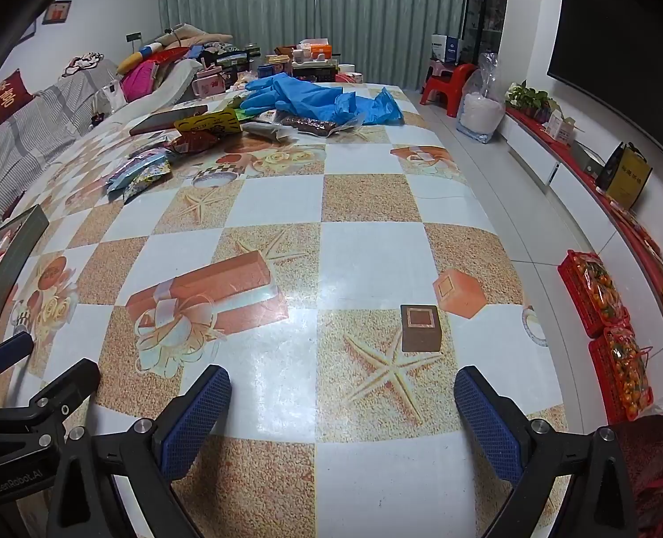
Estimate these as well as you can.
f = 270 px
Find which of point column 378, row 476 and point column 230, row 233 lies farther from the camera.
Point column 230, row 233.

What's the depth of point column 188, row 409 in this frame?
7.0 cm.

What distance is point column 542, row 119 from the camera at?
130.6 cm.

Where along the depth axis is point column 491, row 192, counting from the camera?
120.1 cm.

Distance from camera to point column 334, row 451: does it exceed 4 cm?
Yes.

Based on this photo, what's the distance between point column 334, row 451 and point column 542, row 119?
226.0 cm.

please estimate depth for point column 259, row 208
18.5 cm.

What's the length of the vector from point column 259, row 208 to point column 188, row 409?
14.4 cm.

